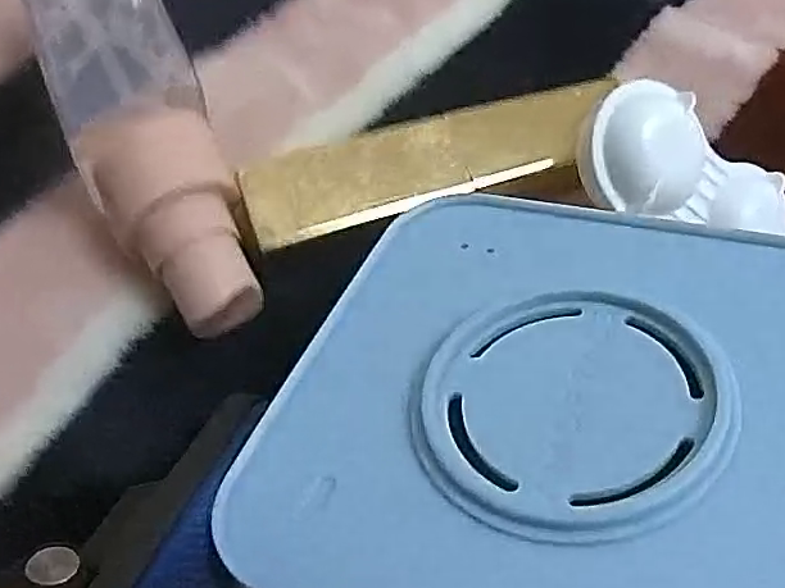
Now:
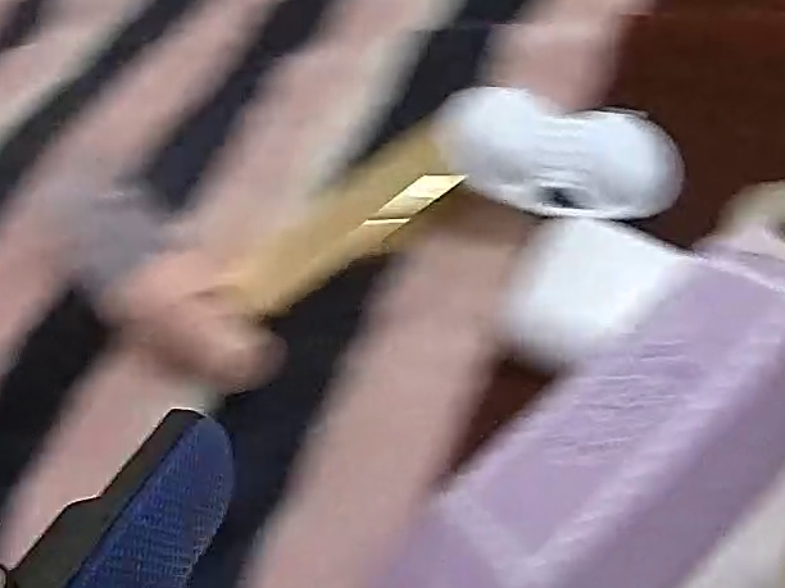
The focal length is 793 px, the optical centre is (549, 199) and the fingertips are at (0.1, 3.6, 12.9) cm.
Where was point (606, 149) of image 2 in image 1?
[736, 204]
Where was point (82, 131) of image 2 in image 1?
out of view
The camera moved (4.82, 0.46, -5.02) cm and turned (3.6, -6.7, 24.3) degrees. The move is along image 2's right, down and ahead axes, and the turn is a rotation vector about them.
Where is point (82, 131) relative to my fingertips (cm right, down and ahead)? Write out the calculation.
Match in image 1: out of view, so can't triangulate
Depth by eye ≈ 24.7 cm
Right of the camera ≈ -16.7 cm
Down from the camera ≈ -2.4 cm
Offset = (right, down, depth) - fingertips = (-16.7, -2.4, 24.7) - (0.1, 3.6, 12.9) = (-16.8, -6.0, 11.8) cm
Between the fingers? no
